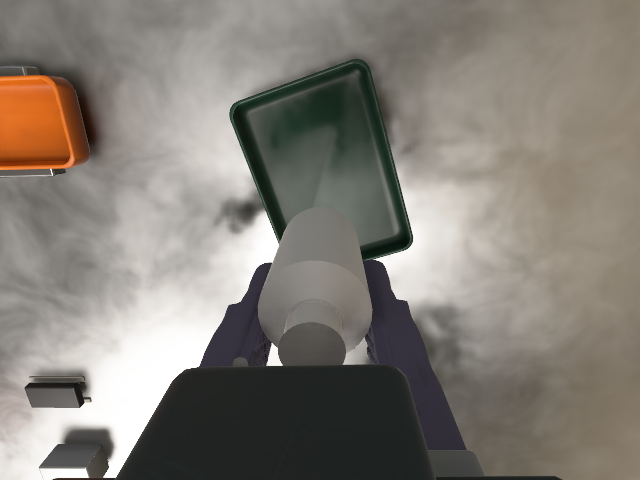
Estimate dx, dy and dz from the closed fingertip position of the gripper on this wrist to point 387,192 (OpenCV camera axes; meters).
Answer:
(0.052, -0.054, 0.115)

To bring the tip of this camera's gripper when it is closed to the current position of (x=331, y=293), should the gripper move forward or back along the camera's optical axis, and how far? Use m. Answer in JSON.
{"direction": "back", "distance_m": 0.061}

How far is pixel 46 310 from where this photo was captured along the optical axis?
33.3 centimetres

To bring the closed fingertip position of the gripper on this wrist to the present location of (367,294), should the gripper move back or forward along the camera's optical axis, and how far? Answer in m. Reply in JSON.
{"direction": "back", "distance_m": 0.056}

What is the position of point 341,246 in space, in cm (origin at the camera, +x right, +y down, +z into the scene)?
(0.7, 0.2, 12.6)

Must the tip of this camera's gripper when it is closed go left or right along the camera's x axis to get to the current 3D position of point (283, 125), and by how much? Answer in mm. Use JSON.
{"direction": "left", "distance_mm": 27}

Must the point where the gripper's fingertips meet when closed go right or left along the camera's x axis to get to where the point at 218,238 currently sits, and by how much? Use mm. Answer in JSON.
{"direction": "left", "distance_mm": 84}

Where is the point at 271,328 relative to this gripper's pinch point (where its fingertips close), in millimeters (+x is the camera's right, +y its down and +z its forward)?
(-15, 10, -54)

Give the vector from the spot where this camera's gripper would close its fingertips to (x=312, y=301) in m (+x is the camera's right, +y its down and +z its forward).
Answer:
(-0.003, 0.000, -0.063)

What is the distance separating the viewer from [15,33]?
25.5cm

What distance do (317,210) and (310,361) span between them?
8.0cm

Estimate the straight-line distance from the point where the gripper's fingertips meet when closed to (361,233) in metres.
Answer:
0.133

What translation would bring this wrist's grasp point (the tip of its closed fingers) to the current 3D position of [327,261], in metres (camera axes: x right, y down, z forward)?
(0.002, -0.011, -0.059)

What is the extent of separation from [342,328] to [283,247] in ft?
0.129

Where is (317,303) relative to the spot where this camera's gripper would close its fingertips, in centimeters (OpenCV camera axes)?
(-0.1, 0.1, -6.4)

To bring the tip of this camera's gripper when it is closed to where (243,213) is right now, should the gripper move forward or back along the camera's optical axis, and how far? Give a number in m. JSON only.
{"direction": "forward", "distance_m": 0.127}

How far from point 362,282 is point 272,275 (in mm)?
28

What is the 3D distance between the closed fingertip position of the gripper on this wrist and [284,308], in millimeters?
61

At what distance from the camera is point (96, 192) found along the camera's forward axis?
0.293m

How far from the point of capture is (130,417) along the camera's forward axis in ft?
1.226
